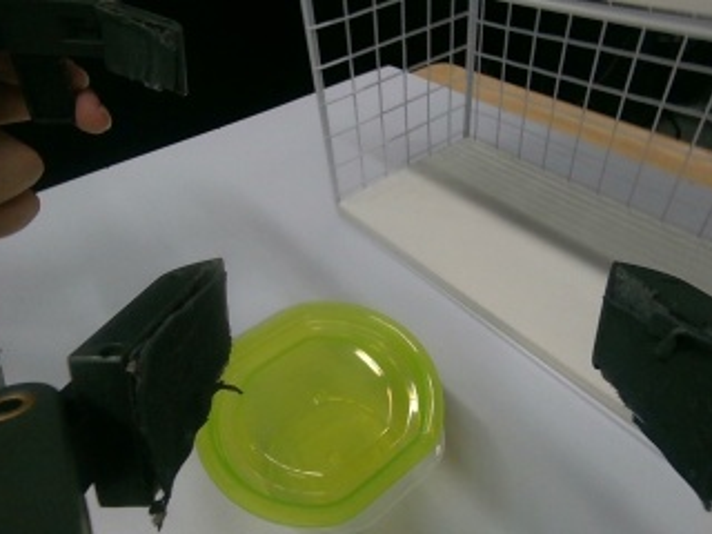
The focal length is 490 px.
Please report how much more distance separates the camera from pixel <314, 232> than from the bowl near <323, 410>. 18.5 cm
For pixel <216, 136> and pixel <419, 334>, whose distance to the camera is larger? Pixel <216, 136>
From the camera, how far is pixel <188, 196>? 45.3 cm
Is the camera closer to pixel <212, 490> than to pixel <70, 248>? Yes
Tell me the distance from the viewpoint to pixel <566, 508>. 22.1 cm
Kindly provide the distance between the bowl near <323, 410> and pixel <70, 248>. 31.2 cm
